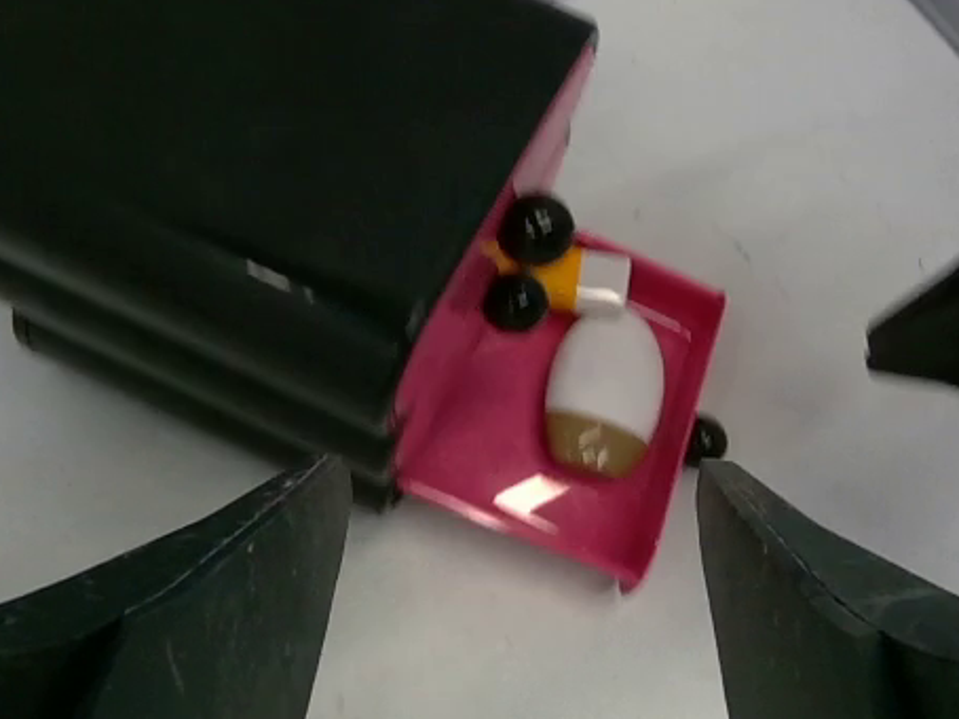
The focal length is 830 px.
[request] How far apart sideways are the gripper tips and the egg at (603, 398), and in what direction? (Unit: inches)
[reply] 1.3 inches to the right.
[request] Along the approach axis only, how far from the fingertips to the egg at (603, 398)? (Unit: inches)
[reply] Approximately 7.2 inches.
